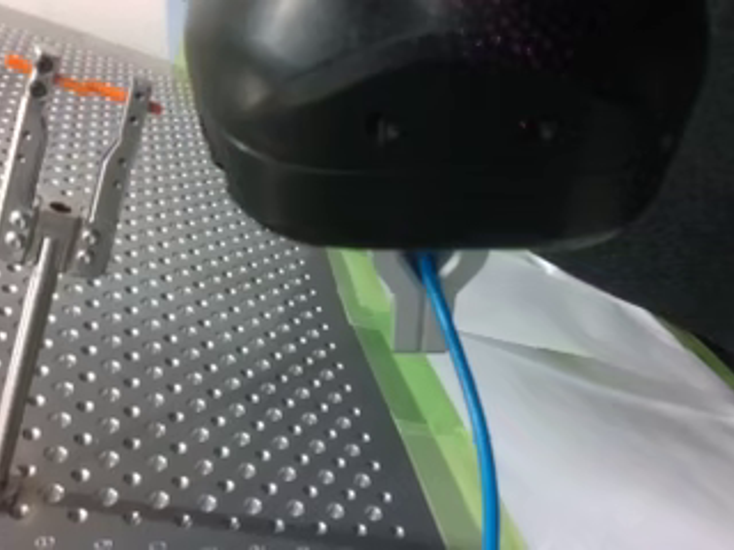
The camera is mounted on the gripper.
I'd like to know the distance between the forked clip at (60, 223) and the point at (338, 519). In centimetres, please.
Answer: 18.2
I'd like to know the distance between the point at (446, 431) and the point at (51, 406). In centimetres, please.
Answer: 21.4
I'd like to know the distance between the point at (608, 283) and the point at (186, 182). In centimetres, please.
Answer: 49.6
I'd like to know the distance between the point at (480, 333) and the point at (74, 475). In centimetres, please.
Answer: 33.7
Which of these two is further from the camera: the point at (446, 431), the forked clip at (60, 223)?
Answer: point at (446, 431)
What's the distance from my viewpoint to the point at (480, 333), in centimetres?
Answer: 54.3
